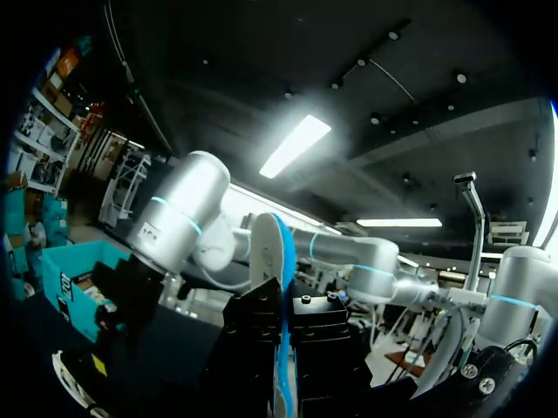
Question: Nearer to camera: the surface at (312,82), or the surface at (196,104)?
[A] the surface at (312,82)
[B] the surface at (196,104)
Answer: [A]

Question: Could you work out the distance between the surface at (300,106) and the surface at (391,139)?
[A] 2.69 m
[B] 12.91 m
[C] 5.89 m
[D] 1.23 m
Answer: [D]

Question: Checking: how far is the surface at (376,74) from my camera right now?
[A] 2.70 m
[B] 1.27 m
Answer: [B]

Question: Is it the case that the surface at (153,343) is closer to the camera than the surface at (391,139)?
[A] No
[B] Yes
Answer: [B]

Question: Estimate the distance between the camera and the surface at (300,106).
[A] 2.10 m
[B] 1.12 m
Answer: [A]

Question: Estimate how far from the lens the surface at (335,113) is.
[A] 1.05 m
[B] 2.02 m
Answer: [B]

